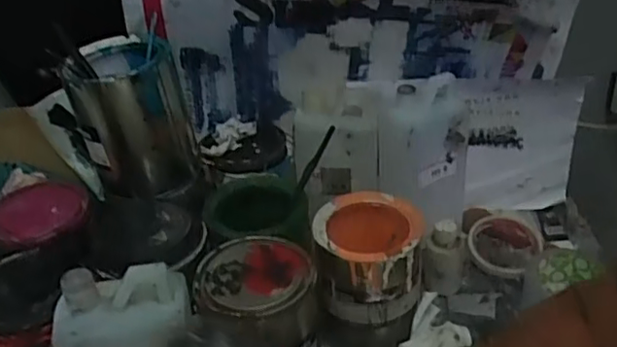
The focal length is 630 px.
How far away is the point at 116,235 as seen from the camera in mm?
613

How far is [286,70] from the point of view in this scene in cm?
74.9

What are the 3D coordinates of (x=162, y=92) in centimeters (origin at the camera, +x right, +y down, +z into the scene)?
(-14.6, -8.1, 64.8)

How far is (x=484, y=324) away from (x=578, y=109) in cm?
30.3

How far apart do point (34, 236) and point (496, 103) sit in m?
0.535

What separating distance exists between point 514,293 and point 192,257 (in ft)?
1.244

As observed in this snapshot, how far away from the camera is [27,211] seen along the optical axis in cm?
66.9

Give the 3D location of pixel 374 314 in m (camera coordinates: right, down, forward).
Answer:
(0.067, 0.143, 0.634)

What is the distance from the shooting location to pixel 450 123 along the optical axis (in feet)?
2.336

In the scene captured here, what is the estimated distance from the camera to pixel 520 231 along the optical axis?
2.602 feet

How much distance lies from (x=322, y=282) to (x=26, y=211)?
12.29 inches

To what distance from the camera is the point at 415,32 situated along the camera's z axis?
2.299 ft

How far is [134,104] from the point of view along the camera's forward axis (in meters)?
0.638

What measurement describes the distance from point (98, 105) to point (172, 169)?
10.5 cm

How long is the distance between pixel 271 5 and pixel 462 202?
1.247 feet

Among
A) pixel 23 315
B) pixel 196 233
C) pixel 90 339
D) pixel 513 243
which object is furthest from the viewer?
pixel 513 243

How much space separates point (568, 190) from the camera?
0.838 metres

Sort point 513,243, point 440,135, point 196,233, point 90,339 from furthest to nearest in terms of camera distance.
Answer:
point 513,243
point 440,135
point 196,233
point 90,339

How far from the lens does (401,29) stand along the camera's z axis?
699mm

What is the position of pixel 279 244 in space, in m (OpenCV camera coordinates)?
(-0.028, 0.068, 0.610)

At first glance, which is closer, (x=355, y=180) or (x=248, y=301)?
(x=248, y=301)

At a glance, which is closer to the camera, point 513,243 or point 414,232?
point 414,232

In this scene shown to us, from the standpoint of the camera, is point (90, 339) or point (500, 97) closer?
point (90, 339)
